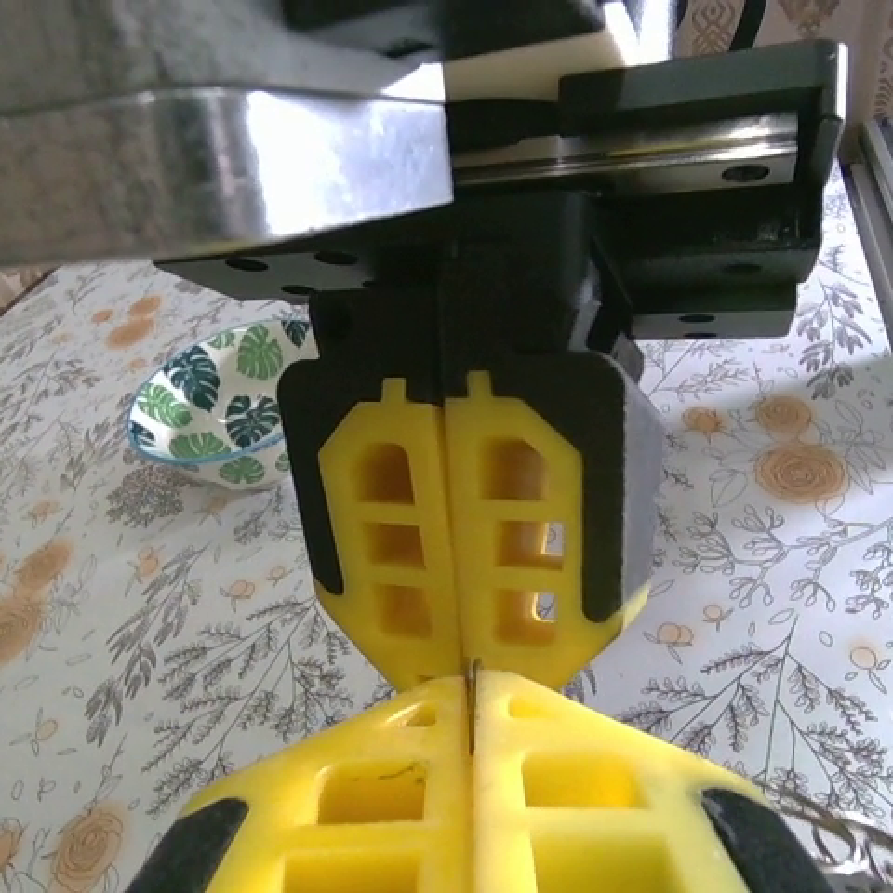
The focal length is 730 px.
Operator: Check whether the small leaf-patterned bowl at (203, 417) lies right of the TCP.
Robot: Nope.
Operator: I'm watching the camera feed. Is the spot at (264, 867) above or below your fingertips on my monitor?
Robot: Below.
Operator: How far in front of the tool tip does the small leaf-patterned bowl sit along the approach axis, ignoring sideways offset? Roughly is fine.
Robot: 32 centimetres.
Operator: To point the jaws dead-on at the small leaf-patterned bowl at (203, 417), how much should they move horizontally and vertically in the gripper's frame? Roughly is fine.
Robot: Left: 15 centimetres; down: 10 centimetres.
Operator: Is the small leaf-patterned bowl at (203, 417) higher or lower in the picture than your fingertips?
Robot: Higher.
